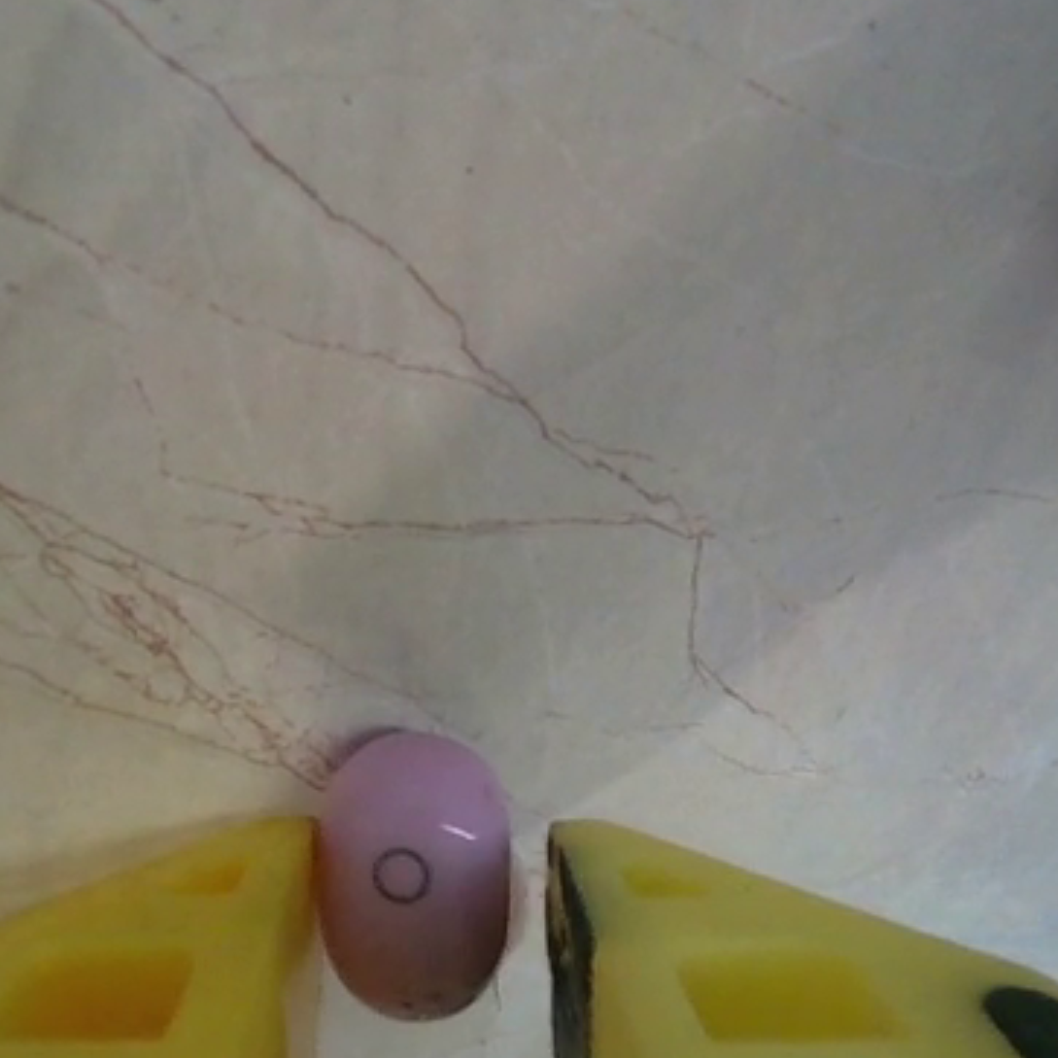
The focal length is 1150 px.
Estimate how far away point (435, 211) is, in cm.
7.3
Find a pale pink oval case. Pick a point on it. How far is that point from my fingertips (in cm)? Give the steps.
Where the fingertips would meet: at (435, 879), depth ≈ 9.3 cm
Pale pink oval case: at (415, 867), depth ≈ 8.5 cm
Forward = object depth - fingertip depth = 8.5 - 9.3 = -0.8 cm
Right of the fingertips ≈ -0.2 cm
Down from the fingertips ≈ -0.4 cm
Straight-line distance = sqrt(forward^2 + right^2 + down^2) = sqrt((-0.8)^2 + (-0.2)^2 + (-0.4)^2) = 0.9 cm
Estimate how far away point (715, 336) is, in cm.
8.9
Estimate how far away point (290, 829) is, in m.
0.086
